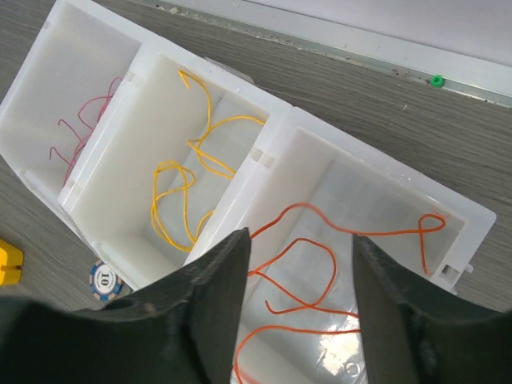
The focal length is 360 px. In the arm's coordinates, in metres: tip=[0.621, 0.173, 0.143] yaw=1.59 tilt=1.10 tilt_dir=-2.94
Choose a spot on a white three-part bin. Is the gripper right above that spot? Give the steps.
White three-part bin: pixel (298, 162)
Going straight down, the gripper lands at: (355, 253)
Error right in the picture ~ -0.023 m
Error up in the picture ~ 0.053 m
Picture right, in the arm's axes = (cos(yaw), sin(yaw)) = (cos(1.59), sin(1.59)) = (-0.019, 1.000)
Picture up, in the arm's axes = (-sin(yaw), cos(yaw)) = (-1.000, -0.019)
Move = error right * picture right + error up * picture up = -0.023 * (-0.019, 1.000) + 0.053 * (-1.000, -0.019) = (-0.053, -0.024) m
Goal = tip + move = (0.621, 0.173) + (-0.053, -0.024) = (0.568, 0.149) m
Distance to move = sqrt((-0.053)**2 + (-0.024)**2) = 0.058 m
Lined up (within 0.02 m)? 0.058 >= 0.02, so no
